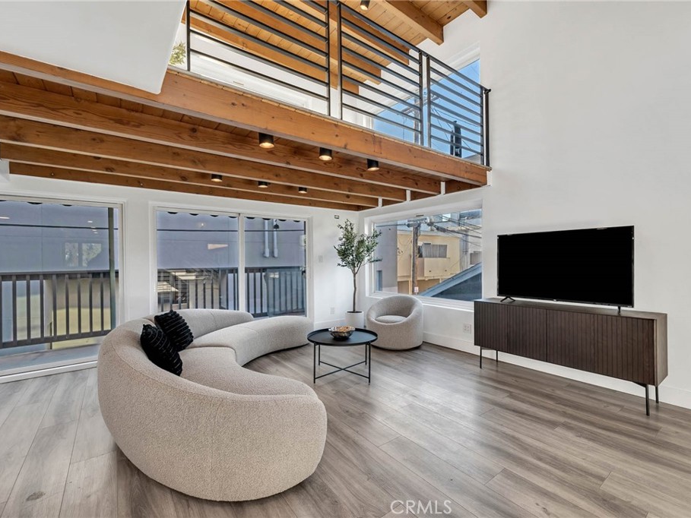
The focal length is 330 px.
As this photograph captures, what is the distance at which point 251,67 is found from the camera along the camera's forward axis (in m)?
5.63

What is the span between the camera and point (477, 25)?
437 cm

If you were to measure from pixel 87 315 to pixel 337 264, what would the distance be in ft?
12.6

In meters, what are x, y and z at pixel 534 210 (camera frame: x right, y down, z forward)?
(2.19, -0.56, 3.69)

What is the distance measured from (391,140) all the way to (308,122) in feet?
2.93

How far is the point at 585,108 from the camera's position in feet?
10.7

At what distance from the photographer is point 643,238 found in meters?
2.90

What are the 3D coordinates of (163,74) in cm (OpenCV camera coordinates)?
(-96, -97, 176)

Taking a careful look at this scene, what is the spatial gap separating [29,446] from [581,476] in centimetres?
367

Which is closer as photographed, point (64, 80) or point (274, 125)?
point (64, 80)

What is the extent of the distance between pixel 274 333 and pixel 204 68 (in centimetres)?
419

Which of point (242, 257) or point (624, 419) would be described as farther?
point (242, 257)

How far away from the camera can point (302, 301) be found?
618 centimetres

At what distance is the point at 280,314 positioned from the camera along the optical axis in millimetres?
6017

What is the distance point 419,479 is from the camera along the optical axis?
1.90m

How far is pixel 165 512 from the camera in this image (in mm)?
1724

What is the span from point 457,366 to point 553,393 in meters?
1.04

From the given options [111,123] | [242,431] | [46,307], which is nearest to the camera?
[242,431]

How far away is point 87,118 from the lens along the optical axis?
7.39 ft

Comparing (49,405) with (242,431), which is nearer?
(242,431)

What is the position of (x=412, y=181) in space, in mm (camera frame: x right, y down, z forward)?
(879, -1004, 4212)

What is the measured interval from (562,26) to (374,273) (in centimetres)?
446

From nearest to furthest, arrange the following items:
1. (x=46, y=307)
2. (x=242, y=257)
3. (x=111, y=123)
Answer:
(x=111, y=123) → (x=46, y=307) → (x=242, y=257)
